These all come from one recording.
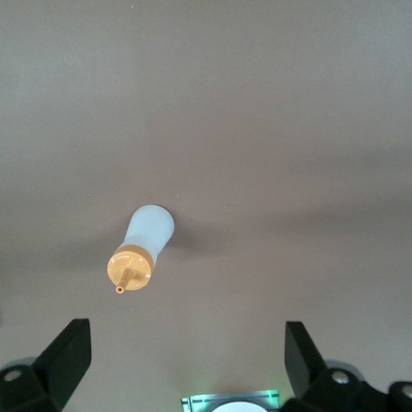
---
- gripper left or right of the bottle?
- Right
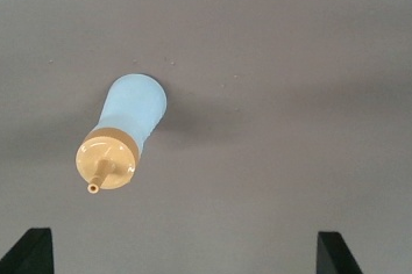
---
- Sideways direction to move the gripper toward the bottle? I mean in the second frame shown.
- Left
